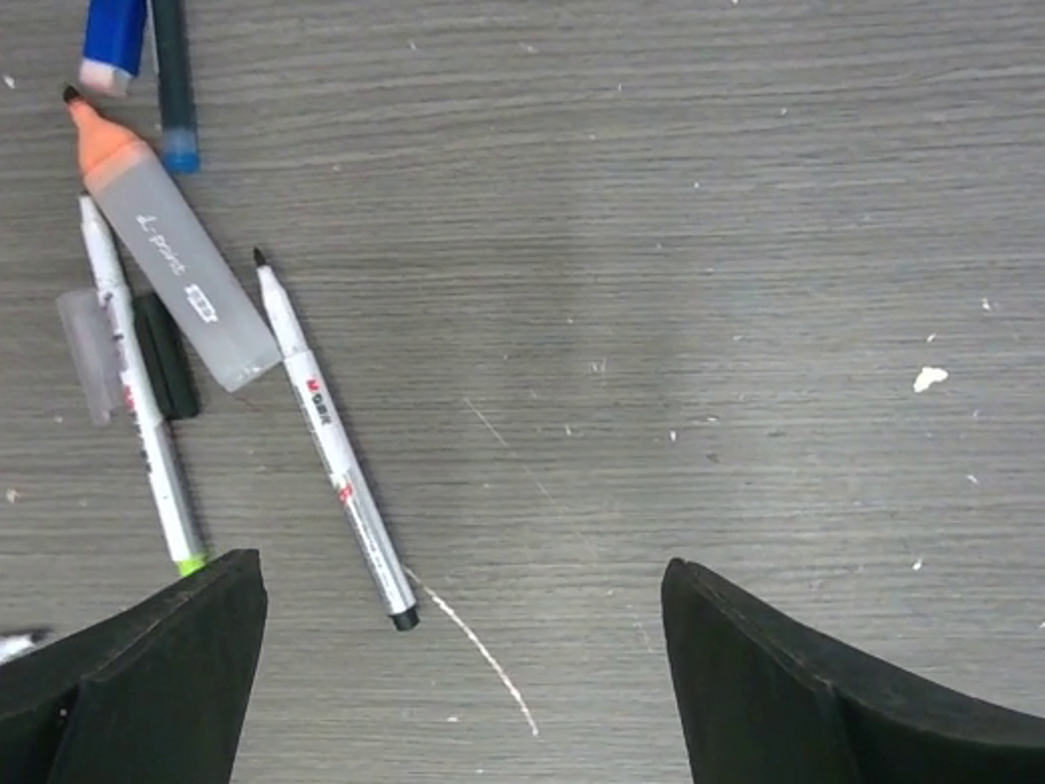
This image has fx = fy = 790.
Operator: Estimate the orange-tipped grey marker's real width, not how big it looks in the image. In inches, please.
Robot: 0.9 inches
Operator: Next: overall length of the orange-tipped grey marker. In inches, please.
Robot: 4.1 inches
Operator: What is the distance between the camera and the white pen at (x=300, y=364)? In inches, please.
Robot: 10.0 inches
